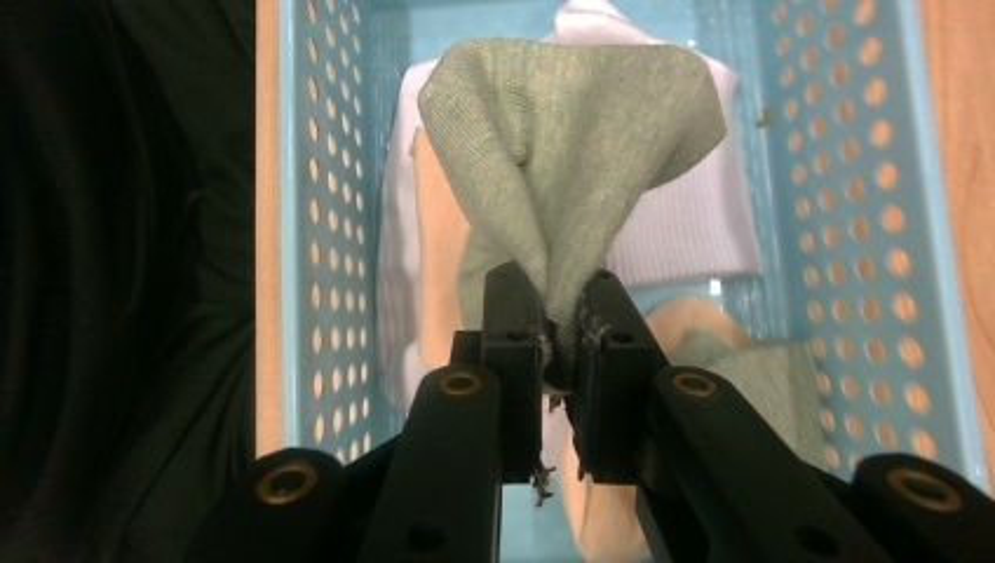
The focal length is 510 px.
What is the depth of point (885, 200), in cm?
17.2
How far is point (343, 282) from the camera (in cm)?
20.3
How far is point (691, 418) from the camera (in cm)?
6.5
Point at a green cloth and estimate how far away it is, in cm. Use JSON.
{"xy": [569, 125], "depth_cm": 10.5}
